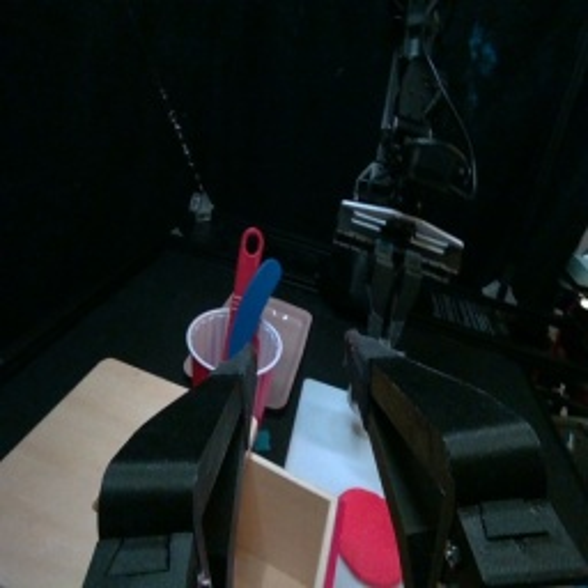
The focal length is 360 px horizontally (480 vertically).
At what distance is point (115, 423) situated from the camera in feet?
0.893

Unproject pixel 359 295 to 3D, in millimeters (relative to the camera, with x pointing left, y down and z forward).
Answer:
(-124, -6, 707)

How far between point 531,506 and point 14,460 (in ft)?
0.951

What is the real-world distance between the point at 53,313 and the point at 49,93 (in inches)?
9.28

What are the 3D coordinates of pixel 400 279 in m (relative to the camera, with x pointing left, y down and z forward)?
(-0.118, -0.017, 0.405)

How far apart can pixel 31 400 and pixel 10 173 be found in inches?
8.54

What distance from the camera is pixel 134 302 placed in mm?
625

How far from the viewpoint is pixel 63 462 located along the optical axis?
24.1 cm

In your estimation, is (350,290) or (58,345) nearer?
(58,345)

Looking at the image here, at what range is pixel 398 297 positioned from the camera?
1.339 ft

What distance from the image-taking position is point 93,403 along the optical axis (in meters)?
0.281

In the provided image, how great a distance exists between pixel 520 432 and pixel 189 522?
0.069 meters

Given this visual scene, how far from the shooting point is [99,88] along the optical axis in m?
0.565

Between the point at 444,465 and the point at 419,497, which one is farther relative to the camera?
the point at 419,497

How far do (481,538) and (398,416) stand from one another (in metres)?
0.032

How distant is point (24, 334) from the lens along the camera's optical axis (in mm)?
495

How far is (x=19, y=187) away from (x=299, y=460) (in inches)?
17.67

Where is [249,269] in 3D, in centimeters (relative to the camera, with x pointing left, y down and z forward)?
(5.3, -2.4, 40.3)

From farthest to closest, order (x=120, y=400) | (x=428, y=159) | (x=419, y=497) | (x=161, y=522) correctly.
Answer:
(x=428, y=159) → (x=120, y=400) → (x=419, y=497) → (x=161, y=522)

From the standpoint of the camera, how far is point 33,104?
0.464 m

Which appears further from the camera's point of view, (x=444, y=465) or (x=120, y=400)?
(x=120, y=400)

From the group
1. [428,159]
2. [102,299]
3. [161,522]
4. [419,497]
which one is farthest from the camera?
[102,299]

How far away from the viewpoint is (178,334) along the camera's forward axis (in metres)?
0.584
